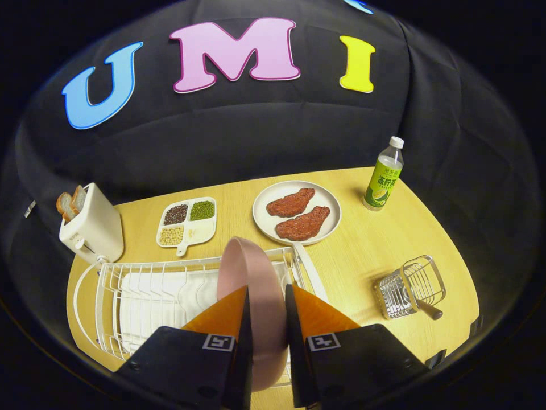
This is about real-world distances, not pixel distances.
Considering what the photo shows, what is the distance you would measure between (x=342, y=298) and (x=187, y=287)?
0.276 m

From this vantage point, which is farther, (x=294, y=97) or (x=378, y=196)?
(x=294, y=97)

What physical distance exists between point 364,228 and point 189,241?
38.9cm

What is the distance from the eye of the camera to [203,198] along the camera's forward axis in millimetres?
461

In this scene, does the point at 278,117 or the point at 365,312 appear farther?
the point at 278,117

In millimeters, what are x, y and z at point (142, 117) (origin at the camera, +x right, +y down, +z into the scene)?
(-357, -282, 362)

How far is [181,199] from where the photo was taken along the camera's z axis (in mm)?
481

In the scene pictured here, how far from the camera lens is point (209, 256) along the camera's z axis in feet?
1.105

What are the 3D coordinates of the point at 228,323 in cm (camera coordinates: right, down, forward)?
(-2.4, 7.3, 7.9)

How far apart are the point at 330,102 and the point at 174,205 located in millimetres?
587

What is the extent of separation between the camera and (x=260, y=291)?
10.8 centimetres

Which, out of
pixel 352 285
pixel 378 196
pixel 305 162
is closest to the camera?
pixel 352 285

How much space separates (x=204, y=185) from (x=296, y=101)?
425 mm

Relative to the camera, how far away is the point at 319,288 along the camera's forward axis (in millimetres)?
171

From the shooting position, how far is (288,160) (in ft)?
2.017

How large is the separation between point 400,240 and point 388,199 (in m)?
0.160

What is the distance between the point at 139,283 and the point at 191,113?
0.488 meters

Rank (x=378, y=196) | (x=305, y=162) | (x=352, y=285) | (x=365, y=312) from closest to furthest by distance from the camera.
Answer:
(x=365, y=312) → (x=352, y=285) → (x=378, y=196) → (x=305, y=162)

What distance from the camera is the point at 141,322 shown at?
20.8cm

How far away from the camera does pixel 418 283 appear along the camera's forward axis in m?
0.233

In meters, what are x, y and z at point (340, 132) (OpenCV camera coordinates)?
(0.242, -0.298, 0.590)

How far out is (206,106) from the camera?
411 millimetres

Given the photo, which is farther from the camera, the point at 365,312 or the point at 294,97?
the point at 294,97
